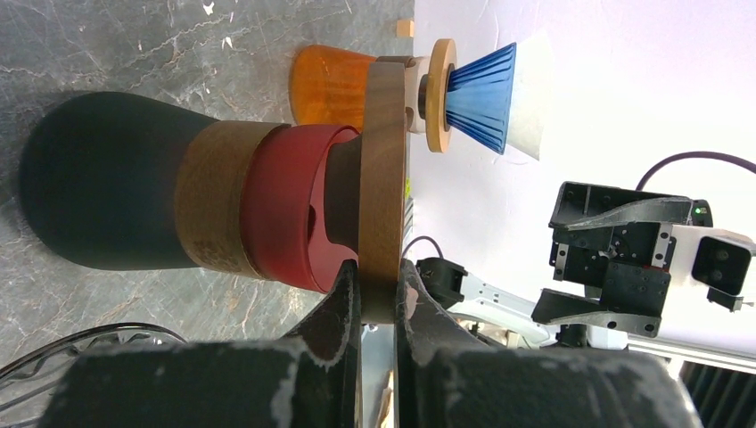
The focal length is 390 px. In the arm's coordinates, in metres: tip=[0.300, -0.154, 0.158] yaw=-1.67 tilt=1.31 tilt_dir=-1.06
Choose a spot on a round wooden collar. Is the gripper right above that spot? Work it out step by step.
Round wooden collar: at (216, 160)
Spot straight below the gripper: (333, 257)
Error right in the picture ≈ -0.011 m
Error up in the picture ≈ 0.038 m
Picture right, in the arm's axes = (cos(yaw), sin(yaw)) = (cos(-1.67), sin(-1.67)) = (-0.099, -0.995)
Picture up, in the arm's axes = (-sin(yaw), cos(yaw)) = (0.995, -0.099)
Move = error right · picture right + error up · picture up = -0.011 · (-0.099, -0.995) + 0.038 · (0.995, -0.099) = (0.039, 0.007) m
New position = tip + move = (0.300, -0.154) + (0.039, 0.007) = (0.339, -0.147) m
Distance to move = √(0.039² + 0.007²) = 0.040 m
Lined up (within 0.02 m)? 0.040 ≥ 0.02, so no
